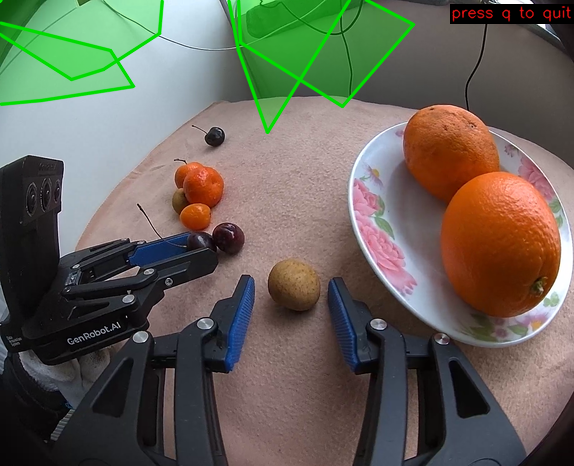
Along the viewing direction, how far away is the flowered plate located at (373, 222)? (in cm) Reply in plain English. Estimated at 11.6 centimetres.
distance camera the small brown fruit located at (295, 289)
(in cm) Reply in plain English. 10.8 centimetres from the camera.
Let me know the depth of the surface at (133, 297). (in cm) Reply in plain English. Estimated at 8.4 centimetres.
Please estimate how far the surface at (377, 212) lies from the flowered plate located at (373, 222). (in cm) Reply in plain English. That's roughly 1.0 centimetres.
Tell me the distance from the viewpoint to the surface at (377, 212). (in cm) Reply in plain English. It's roughly 12.2 centimetres from the lens.
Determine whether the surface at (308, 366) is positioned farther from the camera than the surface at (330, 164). No.
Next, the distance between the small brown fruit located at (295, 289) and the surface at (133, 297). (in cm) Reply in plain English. Estimated: 8.3 centimetres.
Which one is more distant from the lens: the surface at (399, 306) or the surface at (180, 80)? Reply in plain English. It's the surface at (180, 80).
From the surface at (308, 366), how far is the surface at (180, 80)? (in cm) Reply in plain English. 49.3 centimetres
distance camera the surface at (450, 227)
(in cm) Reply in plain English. Looks like 8.0 centimetres.
